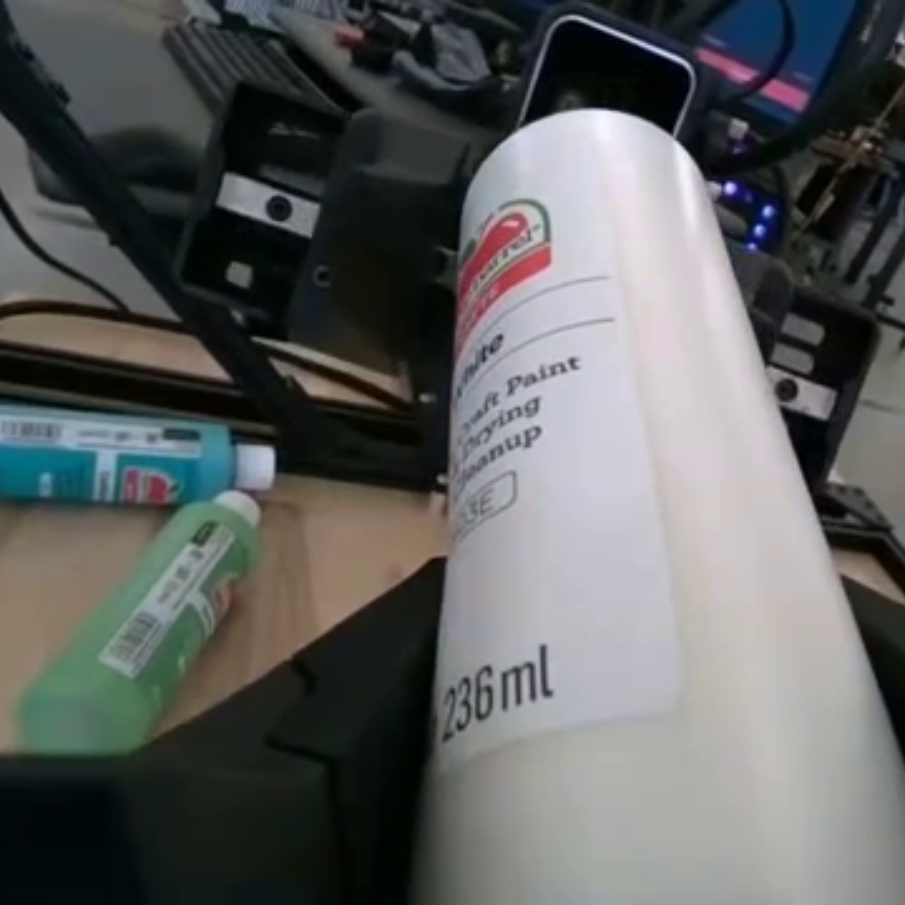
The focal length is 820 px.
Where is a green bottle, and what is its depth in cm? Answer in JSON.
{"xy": [96, 695], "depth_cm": 32.1}
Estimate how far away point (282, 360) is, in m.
0.650
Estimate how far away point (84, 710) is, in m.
0.319
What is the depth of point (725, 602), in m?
0.075
